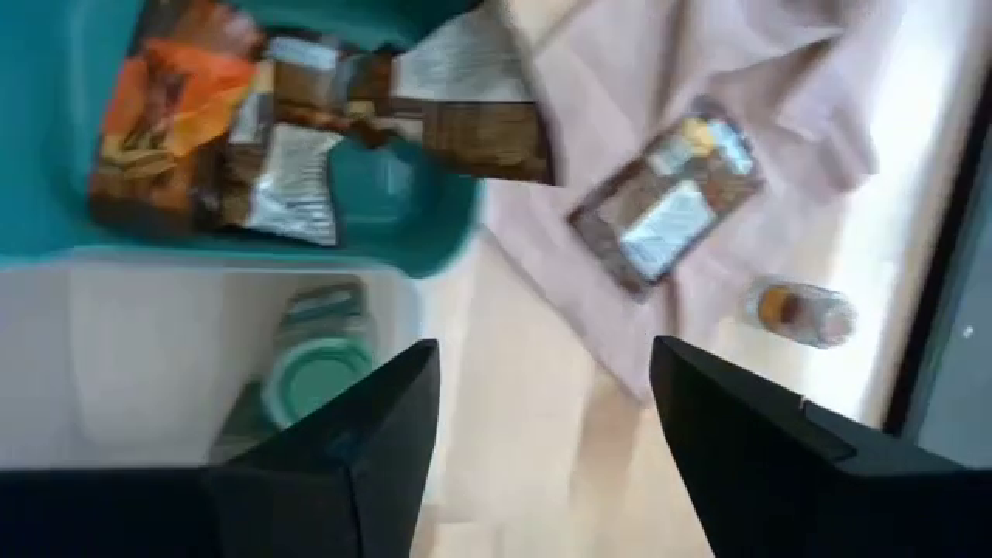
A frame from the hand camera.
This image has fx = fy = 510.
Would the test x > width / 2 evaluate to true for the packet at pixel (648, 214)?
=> yes
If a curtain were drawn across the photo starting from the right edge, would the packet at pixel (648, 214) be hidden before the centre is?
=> yes
